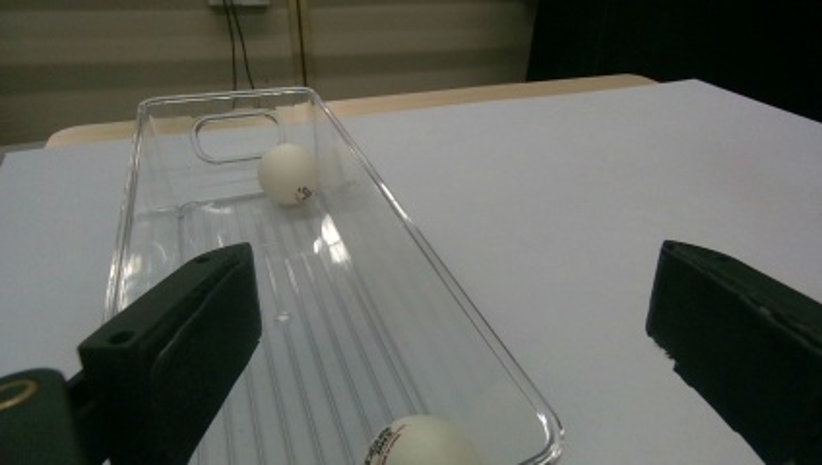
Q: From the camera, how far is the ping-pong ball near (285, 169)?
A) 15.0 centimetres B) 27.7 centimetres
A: B)
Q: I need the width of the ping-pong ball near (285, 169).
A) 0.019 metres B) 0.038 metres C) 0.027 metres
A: B)
